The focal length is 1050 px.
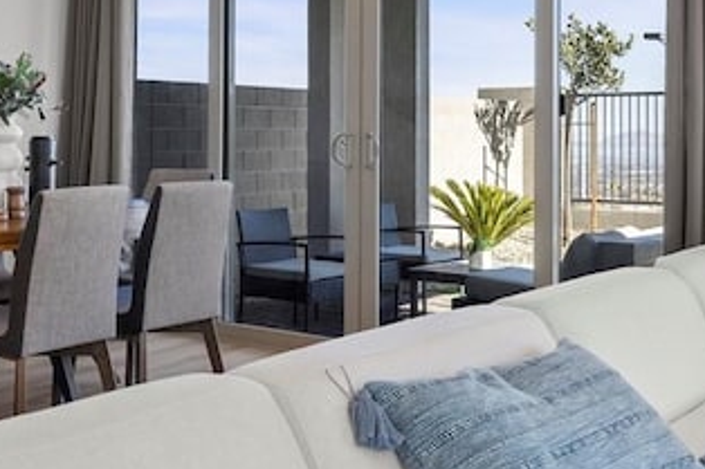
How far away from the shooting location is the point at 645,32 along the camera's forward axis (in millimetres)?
4262

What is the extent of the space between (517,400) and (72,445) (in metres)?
0.75

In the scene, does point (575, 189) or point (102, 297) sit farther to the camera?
point (575, 189)

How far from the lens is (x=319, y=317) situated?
203 inches

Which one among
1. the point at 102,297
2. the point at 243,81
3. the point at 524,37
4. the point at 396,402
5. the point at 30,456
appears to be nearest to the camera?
the point at 30,456

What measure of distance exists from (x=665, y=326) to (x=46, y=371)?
2930mm

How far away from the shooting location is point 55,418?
127 cm

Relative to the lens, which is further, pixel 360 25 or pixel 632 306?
pixel 360 25

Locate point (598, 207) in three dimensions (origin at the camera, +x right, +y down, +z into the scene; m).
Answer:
(0.99, -0.12, 4.40)

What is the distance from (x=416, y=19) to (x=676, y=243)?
1569 mm

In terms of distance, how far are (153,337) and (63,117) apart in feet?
4.35

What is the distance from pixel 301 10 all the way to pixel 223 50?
50 cm

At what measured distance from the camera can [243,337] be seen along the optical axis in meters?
5.38

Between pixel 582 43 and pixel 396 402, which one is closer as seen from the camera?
pixel 396 402

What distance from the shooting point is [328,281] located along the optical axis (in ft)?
16.8

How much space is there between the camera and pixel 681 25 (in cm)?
398

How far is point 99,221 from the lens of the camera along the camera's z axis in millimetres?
3118

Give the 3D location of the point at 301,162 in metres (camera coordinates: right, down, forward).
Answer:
(-0.25, -0.36, 5.19)

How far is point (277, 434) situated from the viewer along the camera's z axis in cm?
143

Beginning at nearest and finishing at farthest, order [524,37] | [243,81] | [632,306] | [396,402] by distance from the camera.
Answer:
[396,402], [632,306], [524,37], [243,81]

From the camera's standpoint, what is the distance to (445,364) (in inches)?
69.0

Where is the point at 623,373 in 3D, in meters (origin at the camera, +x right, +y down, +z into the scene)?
(0.56, 0.29, 2.29)

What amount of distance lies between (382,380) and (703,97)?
8.91 feet
